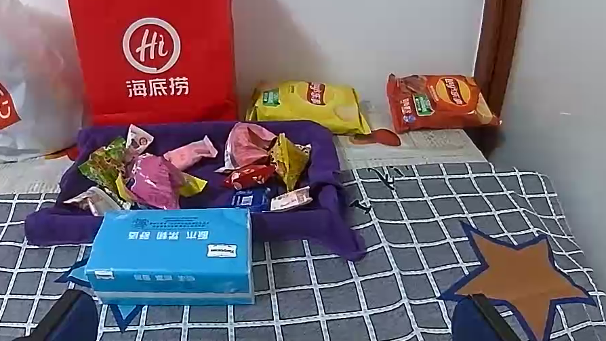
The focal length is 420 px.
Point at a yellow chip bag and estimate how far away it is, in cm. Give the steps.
Position in the image: (312, 106)
Edge pixels: (251, 98), (364, 113)
Apparent span = √((364 − 251)² + (113 − 98)²) = 114 px
Real span ≈ 17.8 cm
Distance from the camera = focal length × real span / apparent span = 420 × 17.8 / 114 = 65.6 cm
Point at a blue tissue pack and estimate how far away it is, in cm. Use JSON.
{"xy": [176, 257], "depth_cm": 36.5}
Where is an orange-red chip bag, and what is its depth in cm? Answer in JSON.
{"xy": [440, 101], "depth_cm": 66.3}
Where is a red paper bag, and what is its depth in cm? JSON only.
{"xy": [152, 38], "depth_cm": 54.3}
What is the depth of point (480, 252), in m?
0.436
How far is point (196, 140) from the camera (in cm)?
60.5
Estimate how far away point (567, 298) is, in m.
0.360
